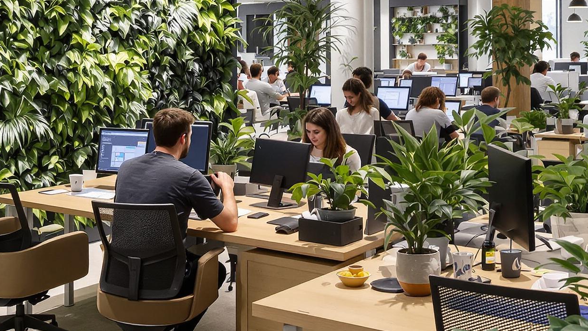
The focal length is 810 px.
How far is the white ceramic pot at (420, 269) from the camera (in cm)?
308.6
